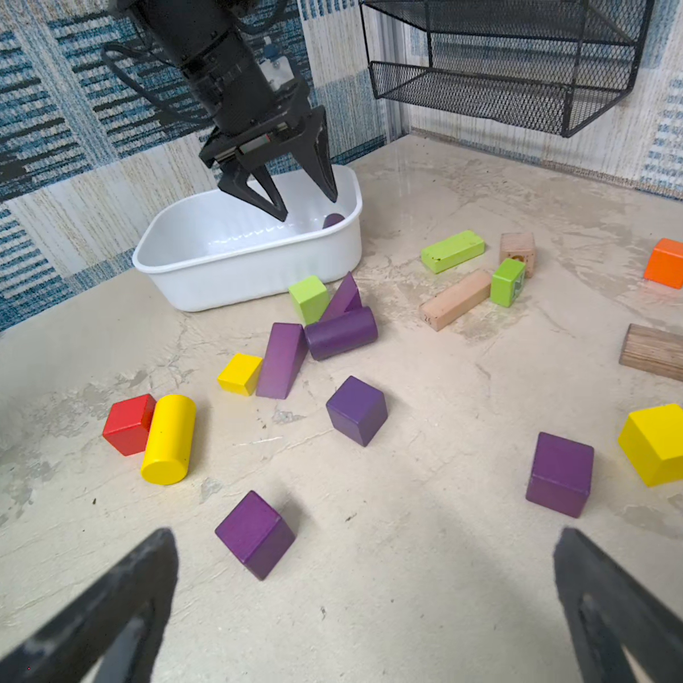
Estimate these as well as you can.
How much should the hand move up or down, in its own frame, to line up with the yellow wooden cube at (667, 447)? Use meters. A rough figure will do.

down: 0.06m

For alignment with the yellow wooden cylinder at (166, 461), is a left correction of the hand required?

yes

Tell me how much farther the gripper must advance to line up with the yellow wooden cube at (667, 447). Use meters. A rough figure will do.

0.10m

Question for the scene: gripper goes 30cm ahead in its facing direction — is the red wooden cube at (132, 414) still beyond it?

no

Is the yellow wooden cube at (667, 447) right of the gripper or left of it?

right

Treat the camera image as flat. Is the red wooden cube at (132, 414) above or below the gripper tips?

above

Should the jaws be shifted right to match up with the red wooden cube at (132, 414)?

no

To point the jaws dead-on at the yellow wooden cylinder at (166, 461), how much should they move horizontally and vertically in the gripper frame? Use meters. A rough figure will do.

left: 0.14m / down: 0.10m

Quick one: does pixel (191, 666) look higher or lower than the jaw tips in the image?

lower

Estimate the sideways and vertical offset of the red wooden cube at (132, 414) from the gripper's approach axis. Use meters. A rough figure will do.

left: 0.18m / down: 0.09m

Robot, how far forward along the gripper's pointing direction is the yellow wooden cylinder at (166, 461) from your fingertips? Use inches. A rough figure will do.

5in

